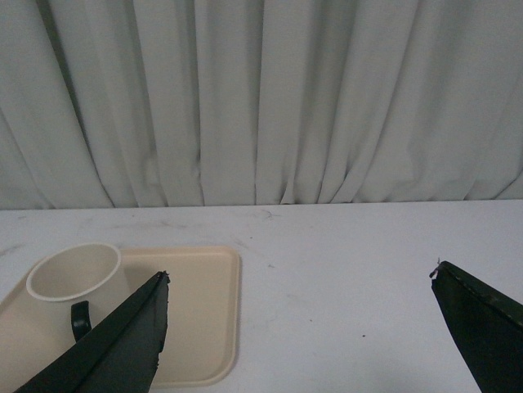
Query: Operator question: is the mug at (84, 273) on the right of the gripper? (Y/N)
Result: N
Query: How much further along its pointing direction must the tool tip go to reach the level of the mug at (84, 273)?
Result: 23.3 centimetres
